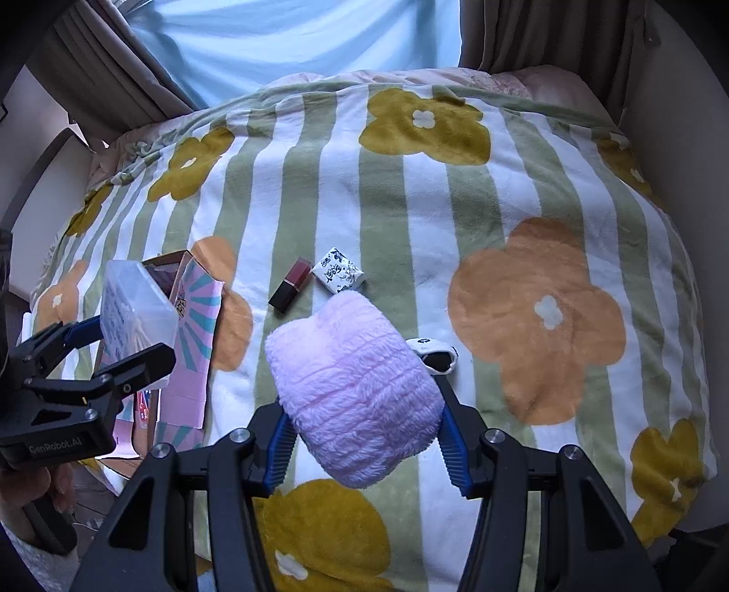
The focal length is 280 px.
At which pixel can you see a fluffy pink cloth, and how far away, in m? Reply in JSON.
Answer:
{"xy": [356, 392], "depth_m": 0.089}

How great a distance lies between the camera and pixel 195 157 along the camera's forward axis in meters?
0.501

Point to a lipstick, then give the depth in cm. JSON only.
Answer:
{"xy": [290, 285], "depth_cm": 35.9}

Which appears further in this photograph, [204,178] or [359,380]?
[204,178]

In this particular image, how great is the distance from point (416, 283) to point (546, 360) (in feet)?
0.624

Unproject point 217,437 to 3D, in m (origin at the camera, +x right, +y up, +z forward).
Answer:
(-0.186, -0.159, 0.294)

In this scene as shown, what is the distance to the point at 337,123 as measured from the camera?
0.454 metres

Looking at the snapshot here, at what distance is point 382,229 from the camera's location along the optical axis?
14.65 inches

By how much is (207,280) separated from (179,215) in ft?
0.717

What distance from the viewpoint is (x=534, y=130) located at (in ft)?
1.161

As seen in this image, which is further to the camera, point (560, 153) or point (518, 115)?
point (518, 115)

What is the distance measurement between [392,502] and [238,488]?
0.776 feet

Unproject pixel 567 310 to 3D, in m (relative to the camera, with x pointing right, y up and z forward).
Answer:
(0.262, 0.002, 0.296)

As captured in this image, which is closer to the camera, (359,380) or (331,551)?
(359,380)

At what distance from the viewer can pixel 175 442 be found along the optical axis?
248mm

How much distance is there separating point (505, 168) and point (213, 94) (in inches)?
39.24

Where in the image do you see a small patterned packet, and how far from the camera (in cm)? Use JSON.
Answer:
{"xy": [340, 276], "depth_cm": 34.8}

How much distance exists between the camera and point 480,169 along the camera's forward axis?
0.355 metres

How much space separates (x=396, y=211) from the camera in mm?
374

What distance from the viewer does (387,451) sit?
0.283 feet
